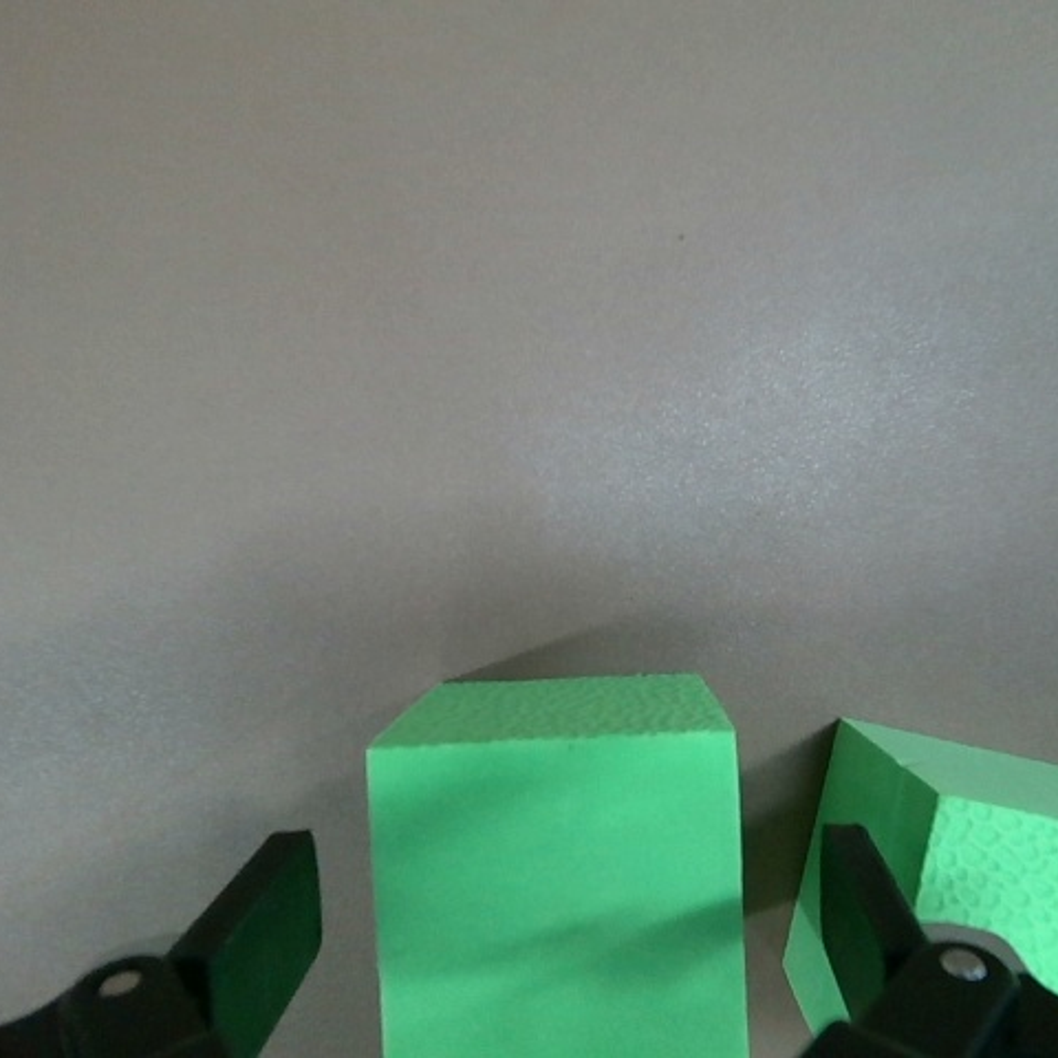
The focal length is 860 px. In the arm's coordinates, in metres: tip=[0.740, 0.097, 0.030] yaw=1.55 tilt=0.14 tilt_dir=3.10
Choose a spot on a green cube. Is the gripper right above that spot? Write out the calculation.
Green cube: pixel (556, 816)
Spot straight below the gripper: (570, 843)
Gap right in the image ~ 0.000 m
Gap up in the image ~ 0.015 m
Image right, in the arm's axes = (cos(yaw), sin(yaw)) = (cos(1.55), sin(1.55)) = (0.021, 1.000)
Image up, in the arm's axes = (-sin(yaw), cos(yaw)) = (-1.000, 0.021)
Move = gap right * image right + gap up * image up = 0.000 * (0.021, 1.000) + 0.015 * (-1.000, 0.021) = (-0.015, 0.000) m
Goal = tip + move = (0.740, 0.097) + (-0.015, 0.000) = (0.725, 0.097) m
Distance to move = sqrt((-0.015)**2 + 0.000**2) = 0.015 m
Lined up (within 0.02 m)? 0.015 < 0.02, so yes
